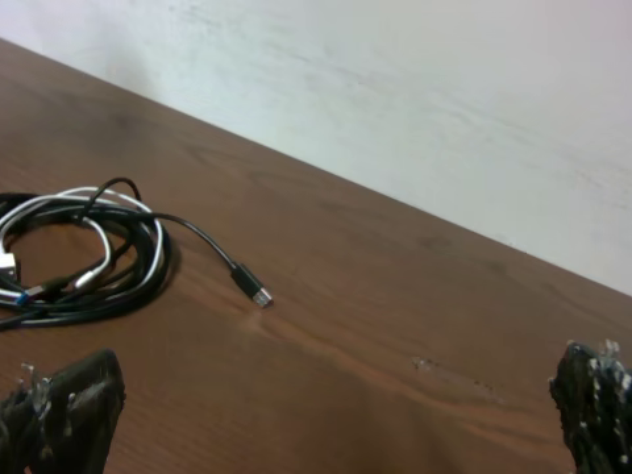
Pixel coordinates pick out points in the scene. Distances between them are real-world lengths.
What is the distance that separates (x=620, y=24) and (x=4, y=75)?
78.4 centimetres

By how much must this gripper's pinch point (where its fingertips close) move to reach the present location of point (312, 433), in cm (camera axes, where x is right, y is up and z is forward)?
(-0.5, -9.2, 17.9)

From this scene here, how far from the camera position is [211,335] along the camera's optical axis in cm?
32.0

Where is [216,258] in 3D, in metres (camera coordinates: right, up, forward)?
(-0.091, -0.020, 0.396)

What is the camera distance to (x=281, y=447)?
26.0 centimetres

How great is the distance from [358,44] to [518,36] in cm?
19.2

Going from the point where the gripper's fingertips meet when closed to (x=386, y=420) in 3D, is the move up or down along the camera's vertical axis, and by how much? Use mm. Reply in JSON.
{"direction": "down", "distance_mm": 94}

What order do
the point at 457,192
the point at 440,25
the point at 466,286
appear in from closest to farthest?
the point at 466,286 < the point at 440,25 < the point at 457,192

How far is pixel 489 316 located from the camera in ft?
1.43

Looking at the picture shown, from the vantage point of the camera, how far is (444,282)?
465mm

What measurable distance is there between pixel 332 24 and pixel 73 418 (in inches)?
22.29

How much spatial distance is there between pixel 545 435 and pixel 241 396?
0.23 metres

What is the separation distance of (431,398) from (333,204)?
28.8 cm

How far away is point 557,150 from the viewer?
52.5cm

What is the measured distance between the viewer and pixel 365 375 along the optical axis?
32.5cm

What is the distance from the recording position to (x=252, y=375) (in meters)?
0.30

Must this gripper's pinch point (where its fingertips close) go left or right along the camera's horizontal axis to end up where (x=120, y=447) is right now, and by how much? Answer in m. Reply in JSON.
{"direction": "left", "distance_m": 0.111}

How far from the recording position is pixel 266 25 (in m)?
0.58

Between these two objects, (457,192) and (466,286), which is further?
(457,192)

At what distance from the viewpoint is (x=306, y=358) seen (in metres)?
0.33

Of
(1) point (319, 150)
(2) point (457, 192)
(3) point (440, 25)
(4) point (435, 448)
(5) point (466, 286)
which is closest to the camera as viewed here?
(4) point (435, 448)

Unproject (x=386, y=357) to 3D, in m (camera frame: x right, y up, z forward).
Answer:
(0.058, -0.098, 0.347)

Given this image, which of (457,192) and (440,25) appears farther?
(457,192)

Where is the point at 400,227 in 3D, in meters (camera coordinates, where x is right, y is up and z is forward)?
(0.111, 0.013, 0.551)

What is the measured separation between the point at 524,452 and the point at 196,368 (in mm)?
242

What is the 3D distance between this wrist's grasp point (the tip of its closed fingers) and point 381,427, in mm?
221

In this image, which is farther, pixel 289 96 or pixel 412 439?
pixel 289 96
